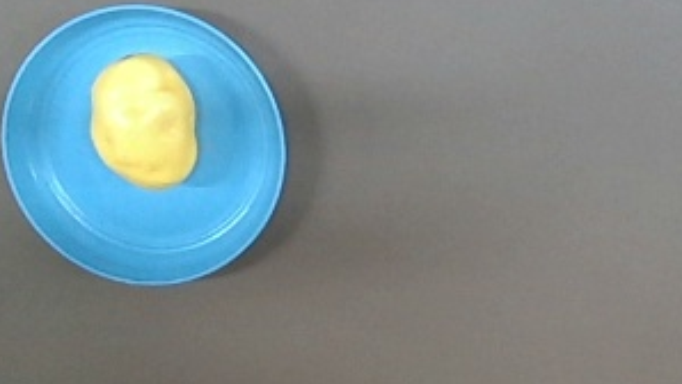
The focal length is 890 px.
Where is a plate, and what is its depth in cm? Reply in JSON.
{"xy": [133, 234], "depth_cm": 63.0}
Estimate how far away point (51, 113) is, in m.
0.61
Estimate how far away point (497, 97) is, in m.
0.62
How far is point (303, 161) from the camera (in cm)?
62.8
